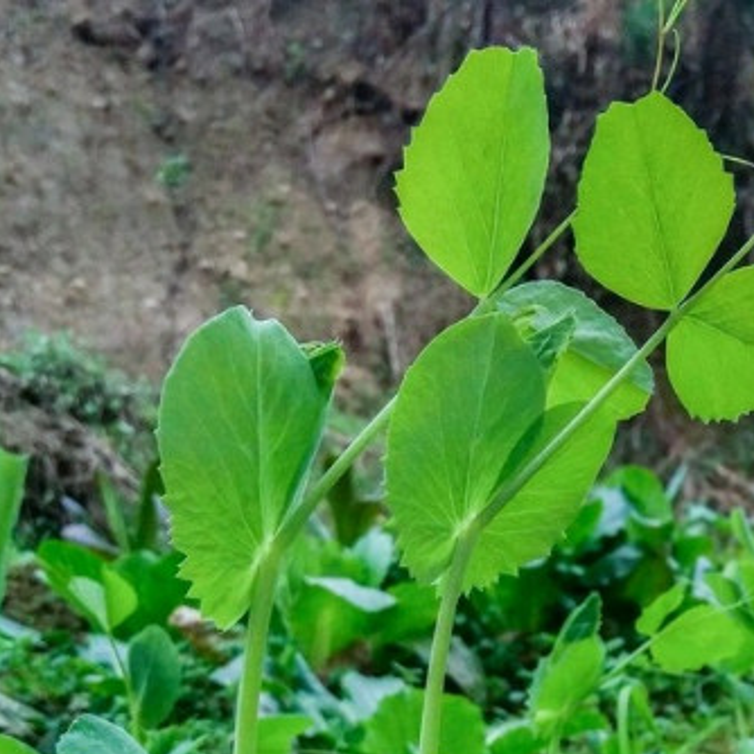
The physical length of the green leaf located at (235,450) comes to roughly 0.05 m.
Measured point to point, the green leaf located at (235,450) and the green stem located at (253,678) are 0.04 m apart.
